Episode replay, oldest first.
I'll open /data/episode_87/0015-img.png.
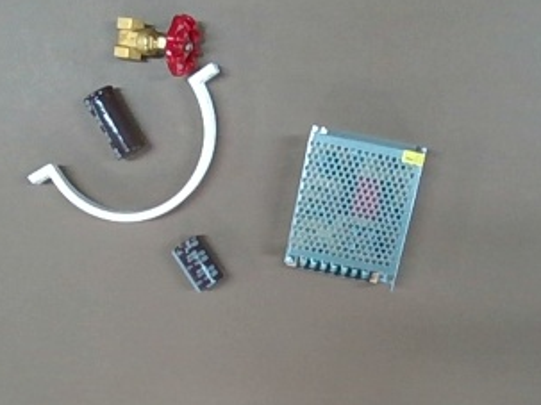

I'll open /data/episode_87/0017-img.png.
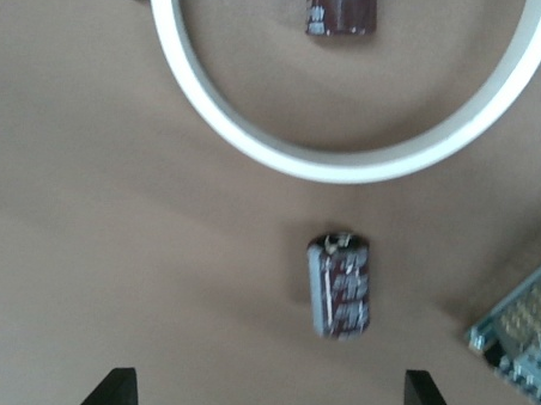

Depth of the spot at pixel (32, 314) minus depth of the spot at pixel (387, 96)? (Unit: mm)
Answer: ~59mm
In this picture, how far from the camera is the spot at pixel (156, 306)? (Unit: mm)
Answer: ~263mm
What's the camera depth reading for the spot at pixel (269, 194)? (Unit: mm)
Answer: ~235mm
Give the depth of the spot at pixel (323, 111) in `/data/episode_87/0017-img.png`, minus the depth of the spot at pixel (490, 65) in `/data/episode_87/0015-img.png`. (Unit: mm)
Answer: -410mm
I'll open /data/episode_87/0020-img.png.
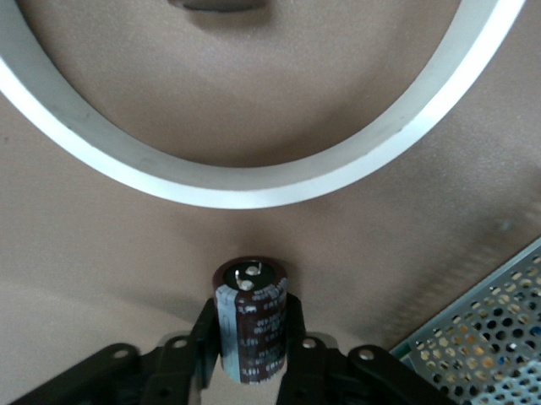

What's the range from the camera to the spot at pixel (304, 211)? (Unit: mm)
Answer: ~137mm
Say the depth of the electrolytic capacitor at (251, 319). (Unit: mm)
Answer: ~127mm
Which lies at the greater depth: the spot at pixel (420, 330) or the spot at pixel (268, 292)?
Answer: the spot at pixel (420, 330)
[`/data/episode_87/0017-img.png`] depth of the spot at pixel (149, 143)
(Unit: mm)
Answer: ~232mm
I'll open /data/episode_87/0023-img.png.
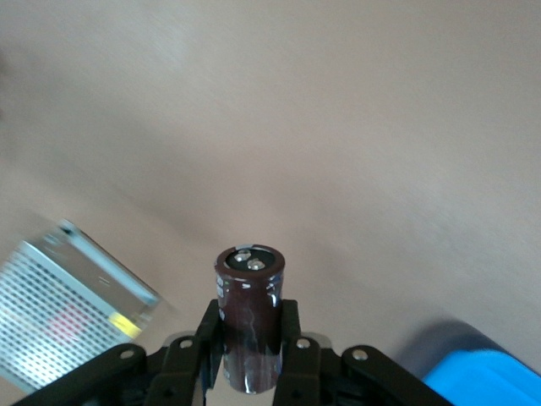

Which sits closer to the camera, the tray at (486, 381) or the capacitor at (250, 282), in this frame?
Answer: the capacitor
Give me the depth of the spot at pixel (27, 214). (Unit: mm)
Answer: ~260mm
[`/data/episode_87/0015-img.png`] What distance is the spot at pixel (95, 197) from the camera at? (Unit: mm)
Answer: ~654mm
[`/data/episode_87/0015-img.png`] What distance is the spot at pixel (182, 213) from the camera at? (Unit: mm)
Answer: ~652mm
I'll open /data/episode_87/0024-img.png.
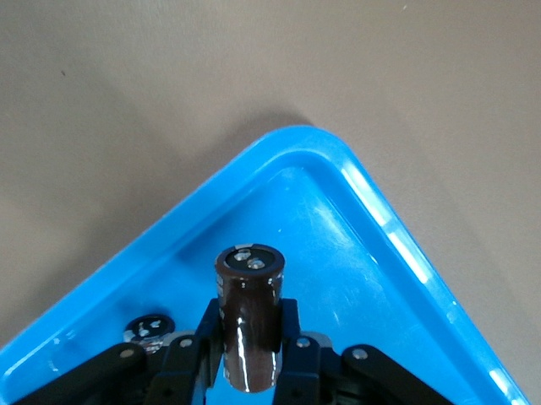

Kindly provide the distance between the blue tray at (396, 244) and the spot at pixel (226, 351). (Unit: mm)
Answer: ~107mm
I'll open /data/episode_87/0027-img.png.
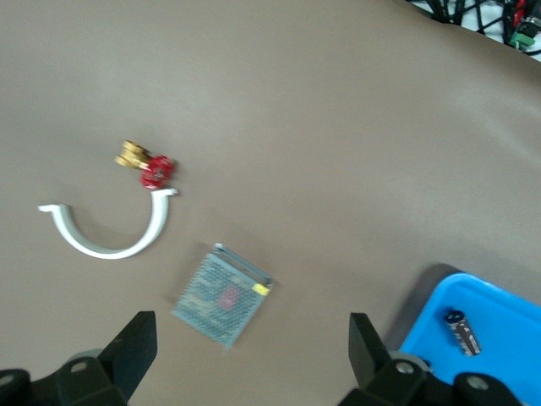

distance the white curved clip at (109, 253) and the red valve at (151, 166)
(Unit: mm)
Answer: ~155mm
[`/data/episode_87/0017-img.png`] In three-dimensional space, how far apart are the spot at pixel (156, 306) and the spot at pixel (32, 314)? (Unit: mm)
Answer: ~74mm
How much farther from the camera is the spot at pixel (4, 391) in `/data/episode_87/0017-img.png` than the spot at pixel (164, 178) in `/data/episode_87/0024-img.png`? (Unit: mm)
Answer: 98mm
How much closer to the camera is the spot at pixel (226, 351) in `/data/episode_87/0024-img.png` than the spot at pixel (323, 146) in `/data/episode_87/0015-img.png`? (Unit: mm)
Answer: 458mm
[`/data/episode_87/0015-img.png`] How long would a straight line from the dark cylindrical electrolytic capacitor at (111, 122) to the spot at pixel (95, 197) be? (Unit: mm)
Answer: ~78mm
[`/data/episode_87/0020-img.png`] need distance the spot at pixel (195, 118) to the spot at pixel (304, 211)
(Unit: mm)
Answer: ~57mm
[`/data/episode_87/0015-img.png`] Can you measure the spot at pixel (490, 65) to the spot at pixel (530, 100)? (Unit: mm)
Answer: ~49mm
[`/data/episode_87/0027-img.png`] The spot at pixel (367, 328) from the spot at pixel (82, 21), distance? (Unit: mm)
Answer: ~546mm
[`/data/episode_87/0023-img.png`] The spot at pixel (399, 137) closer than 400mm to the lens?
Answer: yes
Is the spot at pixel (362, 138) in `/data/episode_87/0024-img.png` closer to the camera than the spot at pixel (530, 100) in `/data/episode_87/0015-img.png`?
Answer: yes
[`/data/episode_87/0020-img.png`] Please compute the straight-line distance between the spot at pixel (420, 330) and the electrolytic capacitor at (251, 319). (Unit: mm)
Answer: ~89mm
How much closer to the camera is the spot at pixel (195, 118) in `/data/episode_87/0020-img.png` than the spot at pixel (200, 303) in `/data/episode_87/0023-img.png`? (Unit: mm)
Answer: 157mm
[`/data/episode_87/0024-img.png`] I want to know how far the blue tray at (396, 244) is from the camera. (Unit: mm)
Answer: ~184mm
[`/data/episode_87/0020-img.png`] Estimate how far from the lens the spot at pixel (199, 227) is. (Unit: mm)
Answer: ~139mm
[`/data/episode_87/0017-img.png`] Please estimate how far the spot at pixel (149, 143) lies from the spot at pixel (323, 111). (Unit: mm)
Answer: ~86mm
